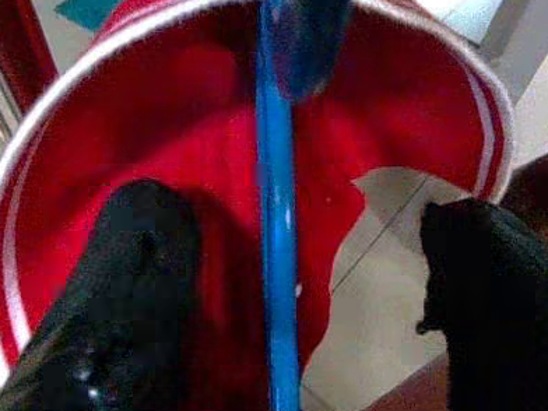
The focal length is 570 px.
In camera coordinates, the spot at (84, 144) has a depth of 10 centimeters.
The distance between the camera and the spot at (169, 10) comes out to 9 centimeters.
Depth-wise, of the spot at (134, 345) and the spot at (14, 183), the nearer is the spot at (134, 345).
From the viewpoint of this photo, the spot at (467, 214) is 9 centimeters away.
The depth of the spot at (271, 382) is 9 centimeters.
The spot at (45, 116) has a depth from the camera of 9 centimeters.
